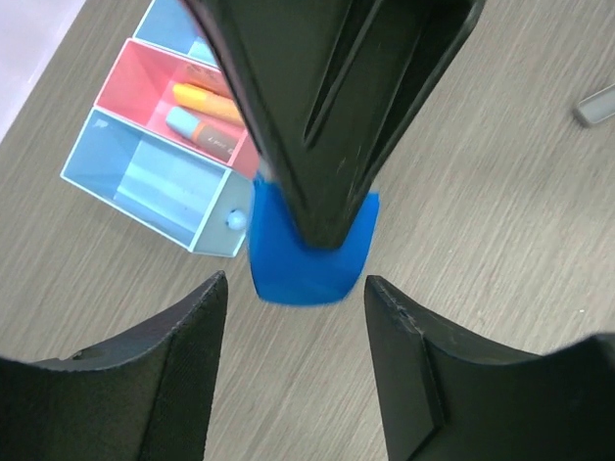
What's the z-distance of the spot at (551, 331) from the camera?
29.6 cm.
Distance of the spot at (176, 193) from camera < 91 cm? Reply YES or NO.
YES.
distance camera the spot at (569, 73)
32.9 cm.
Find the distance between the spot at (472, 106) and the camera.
34.5 cm.
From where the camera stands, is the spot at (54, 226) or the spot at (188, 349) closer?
The spot at (188, 349).
